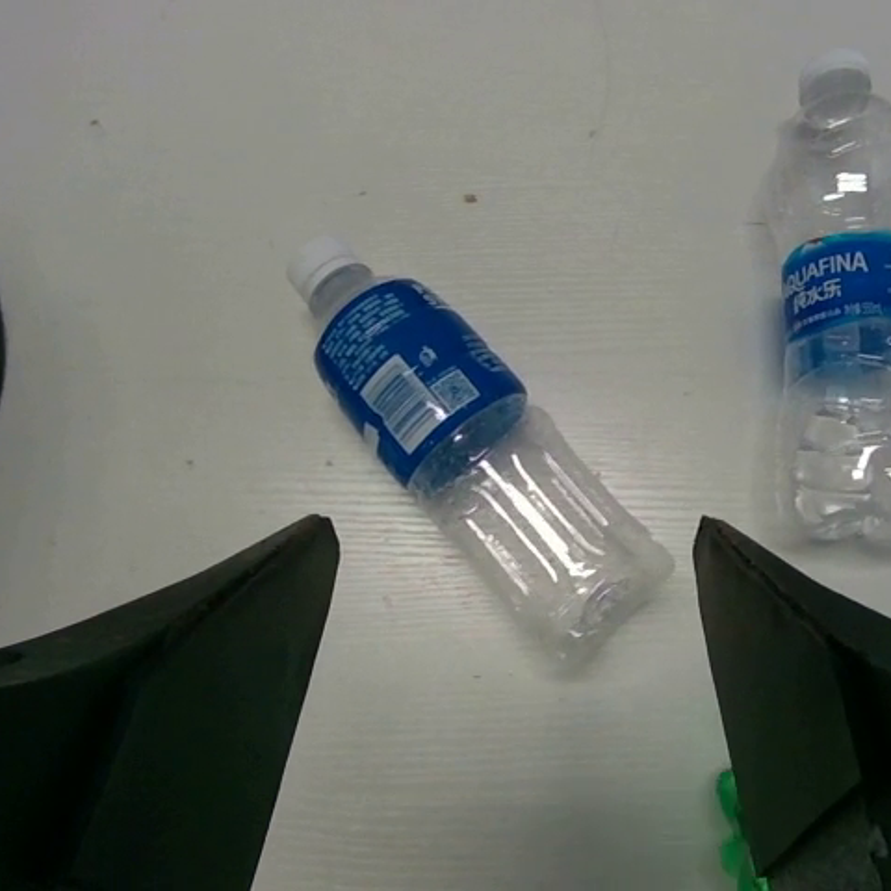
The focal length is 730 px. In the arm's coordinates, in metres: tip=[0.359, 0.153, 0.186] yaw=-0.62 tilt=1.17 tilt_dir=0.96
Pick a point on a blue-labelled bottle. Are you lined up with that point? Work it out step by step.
Blue-labelled bottle: at (446, 416)
Spot straight below the gripper: (538, 607)
Error right in the picture ≈ -0.033 m
Error up in the picture ≈ 0.065 m
Picture right, in the arm's axes = (cos(yaw), sin(yaw)) = (cos(-0.62), sin(-0.62)) = (0.814, -0.581)
Picture up, in the arm's axes = (-sin(yaw), cos(yaw)) = (0.581, 0.814)
Move = error right × picture right + error up × picture up = -0.033 × (0.814, -0.581) + 0.065 × (0.581, 0.814) = (0.011, 0.072) m
New position = tip + move = (0.359, 0.153) + (0.011, 0.072) = (0.370, 0.225) m
Distance to move = √(0.011² + 0.072²) = 0.073 m
Lined up (within 0.02 m)? 0.073 ≥ 0.02, so no
